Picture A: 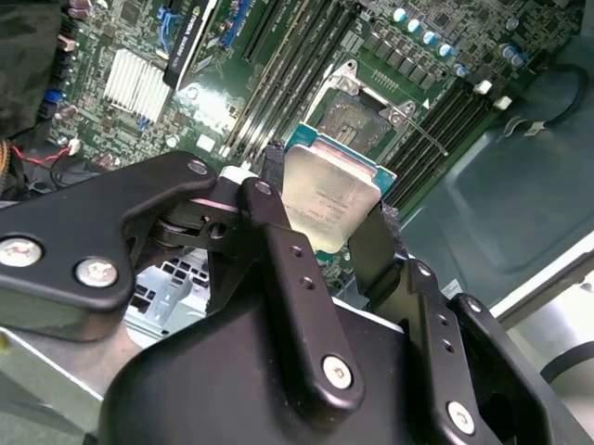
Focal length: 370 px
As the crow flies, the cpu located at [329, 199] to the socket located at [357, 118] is 16 cm.
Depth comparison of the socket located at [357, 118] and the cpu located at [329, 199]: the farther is the socket.
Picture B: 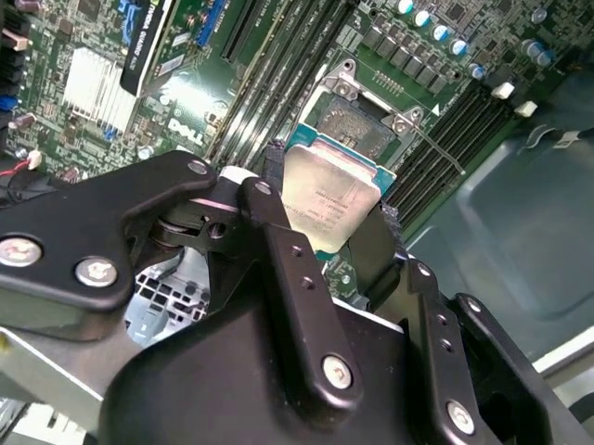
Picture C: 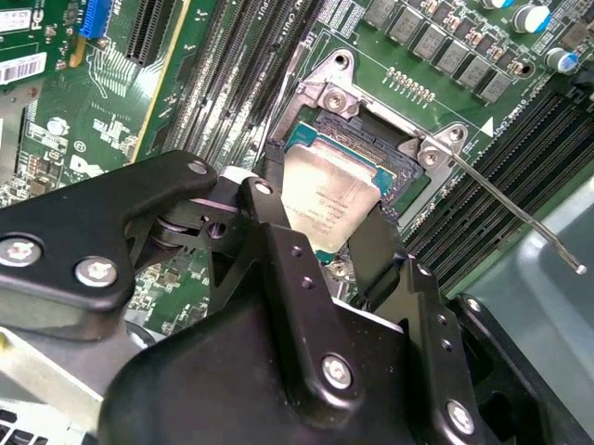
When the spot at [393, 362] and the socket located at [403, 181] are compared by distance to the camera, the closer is the spot at [393, 362].
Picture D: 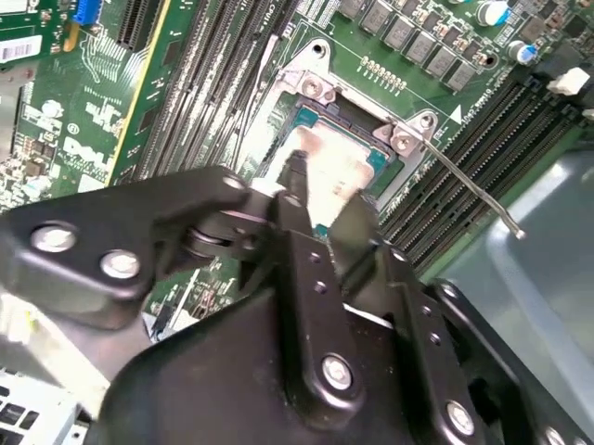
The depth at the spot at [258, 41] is 15 cm.
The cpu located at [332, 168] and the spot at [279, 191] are 6 cm apart.
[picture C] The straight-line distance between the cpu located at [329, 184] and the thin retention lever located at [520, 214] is 9 cm.
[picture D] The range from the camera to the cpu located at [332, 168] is 17 cm.
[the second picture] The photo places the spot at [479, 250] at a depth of 23 cm.
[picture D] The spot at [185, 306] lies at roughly 23 cm from the camera.
